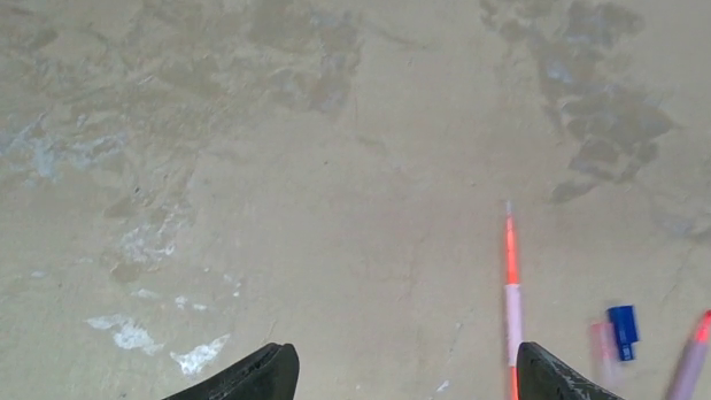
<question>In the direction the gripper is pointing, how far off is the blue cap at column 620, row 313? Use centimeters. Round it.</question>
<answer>10</answer>
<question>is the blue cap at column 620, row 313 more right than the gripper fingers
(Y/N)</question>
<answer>Y</answer>
